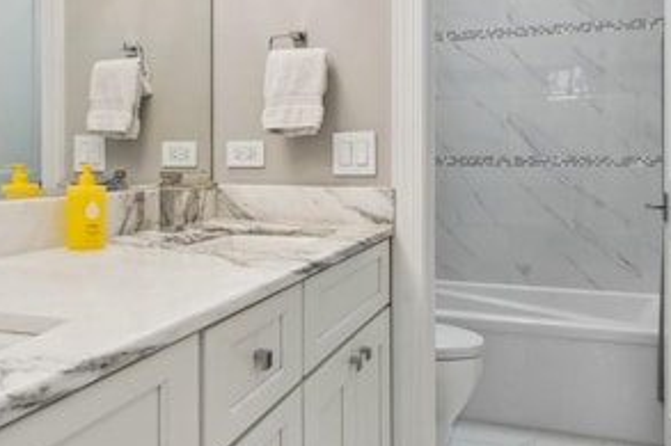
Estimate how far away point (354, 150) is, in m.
1.880
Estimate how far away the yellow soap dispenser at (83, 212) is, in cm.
146.5
